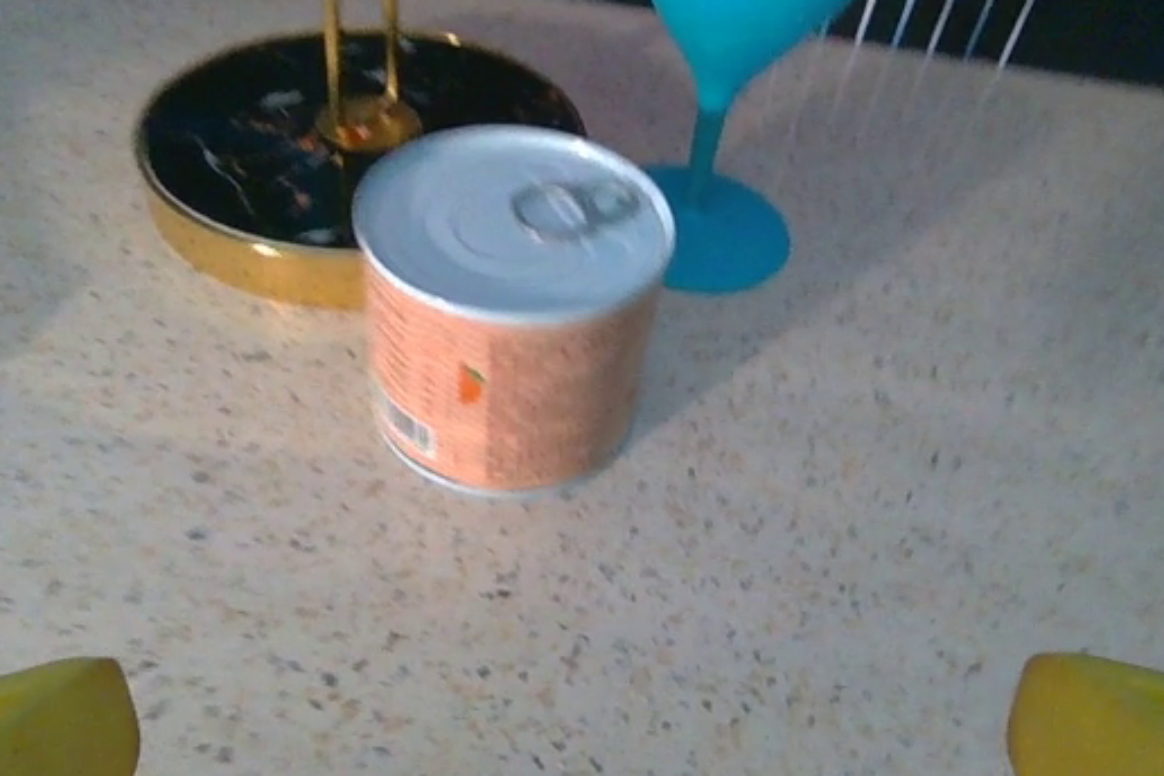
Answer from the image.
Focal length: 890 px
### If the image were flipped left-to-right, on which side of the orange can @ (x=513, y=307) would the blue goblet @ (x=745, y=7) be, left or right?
left

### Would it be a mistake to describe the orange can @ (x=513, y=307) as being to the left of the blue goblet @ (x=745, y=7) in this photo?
no

